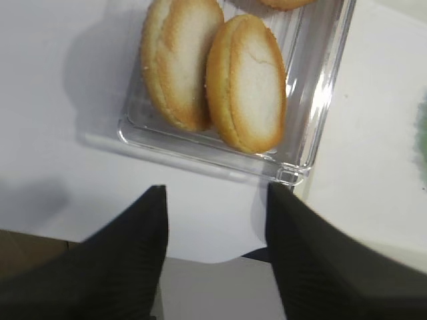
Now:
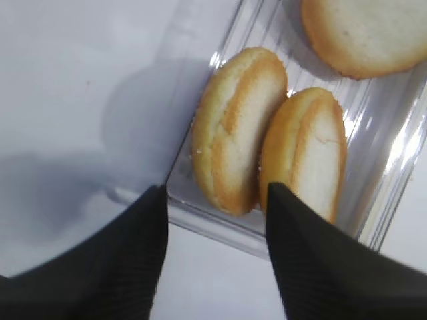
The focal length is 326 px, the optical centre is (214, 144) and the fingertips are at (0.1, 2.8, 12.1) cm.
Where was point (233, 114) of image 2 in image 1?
[171, 33]
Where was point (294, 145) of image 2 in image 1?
[228, 56]
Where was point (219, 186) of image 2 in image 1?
[169, 99]
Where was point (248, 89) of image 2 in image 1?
[182, 12]
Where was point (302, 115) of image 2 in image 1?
[232, 31]
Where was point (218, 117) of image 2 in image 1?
[157, 34]
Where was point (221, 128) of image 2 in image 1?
[161, 43]
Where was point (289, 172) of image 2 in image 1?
[227, 80]
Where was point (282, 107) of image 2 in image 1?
[218, 32]
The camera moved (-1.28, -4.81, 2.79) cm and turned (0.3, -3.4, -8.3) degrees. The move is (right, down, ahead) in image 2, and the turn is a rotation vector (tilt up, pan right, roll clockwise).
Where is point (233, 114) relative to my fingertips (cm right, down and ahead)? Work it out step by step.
In image 1: (171, 33)
Lens distortion: small
Corrected for the turn = (171, 33) rotated by (-0.3, 3.4, 8.3) degrees = (207, 32)
Parallax in y = 32 - 114 = -82 px
Pixels from centre = 32 - 144 = -112 px
Depth = (focal length * move down - pixels from centre * move ahead) / parallax = (326 * (-4.81) - (-112) * 2.79) / (-82) = (-1568.06 - (-312.48)) / (-82) = -1255.58 / (-82) = 15.3 cm
Right of the camera = (x - centre x) * depth / focal length = (233 - 214) * 15.3 / 326 = 0.9 cm
Down from the camera = (y - centre y) * depth / focal length = (114 - 144) * 15.3 / 326 = -1.4 cm
Offset = (right, down, depth) - fingertips = (0.9, -1.4, 15.3) - (0.1, 2.8, 12.1) = (0.8, -4.2, 3.2) cm
If I closed now, would that point be between the fingertips? no
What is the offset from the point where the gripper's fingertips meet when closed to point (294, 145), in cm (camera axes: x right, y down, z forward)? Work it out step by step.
In image 1: (228, 56)
Lens distortion: small
Corrected for the turn = (228, 56) rotated by (-0.3, 3.4, 8.3) degrees = (260, 62)
Parallax in y = 62 - 145 = -83 px
Pixels from centre = 62 - 144 = -82 px
Depth = (focal length * move down - pixels from centre * move ahead) / parallax = (326 * (-4.81) - (-82) * 2.79) / (-83) = (-1568.06 - (-228.78)) / (-83) = -1339.28 / (-83) = 16.1 cm
Right of the camera = (x - centre x) * depth / focal length = (294 - 214) * 16.1 / 326 = 4.0 cm
Down from the camera = (y - centre y) * depth / focal length = (145 - 144) * 16.1 / 326 = 0.0 cm
Offset = (right, down, depth) - fingertips = (4.0, 0.0, 16.1) - (0.1, 2.8, 12.1) = (3.9, -2.8, 4.0) cm
If I closed now, would that point be between the fingertips? no
